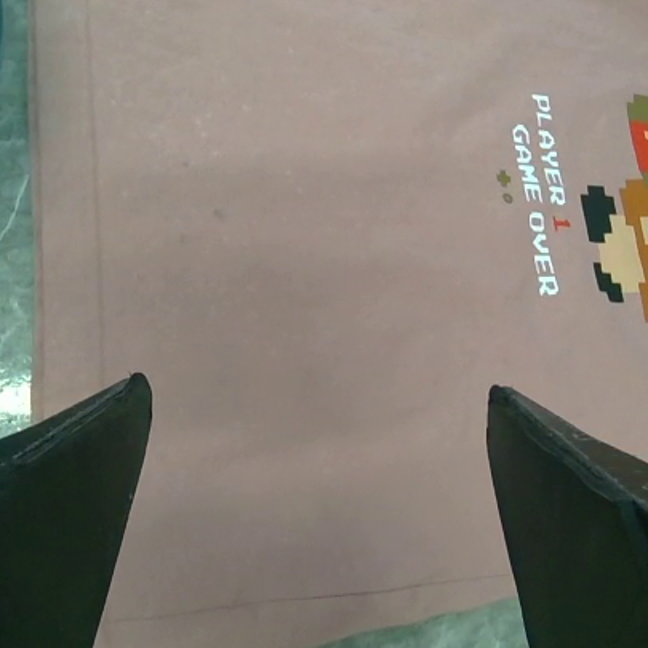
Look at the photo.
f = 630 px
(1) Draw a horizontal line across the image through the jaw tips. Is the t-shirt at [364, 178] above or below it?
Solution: Above.
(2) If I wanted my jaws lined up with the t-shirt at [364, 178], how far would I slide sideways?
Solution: Right 0.016 m.
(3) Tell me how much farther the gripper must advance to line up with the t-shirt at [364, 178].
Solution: 0.219 m.
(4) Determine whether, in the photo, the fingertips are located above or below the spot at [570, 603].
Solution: Above.
